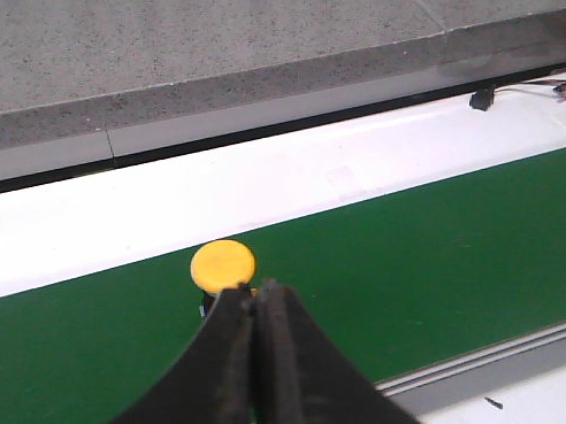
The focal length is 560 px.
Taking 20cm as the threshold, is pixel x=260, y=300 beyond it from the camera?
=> no
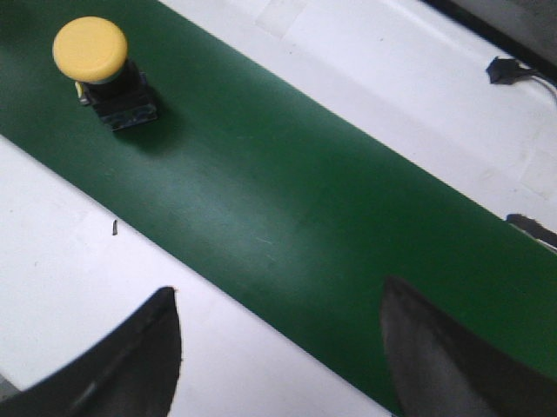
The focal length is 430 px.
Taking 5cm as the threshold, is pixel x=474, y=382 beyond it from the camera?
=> yes
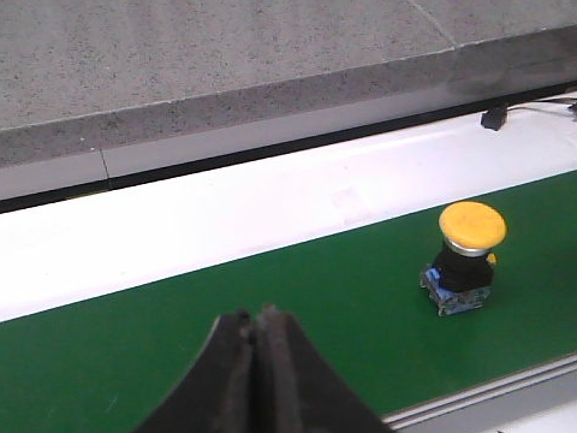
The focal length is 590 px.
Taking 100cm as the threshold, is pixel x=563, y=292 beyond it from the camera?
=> no
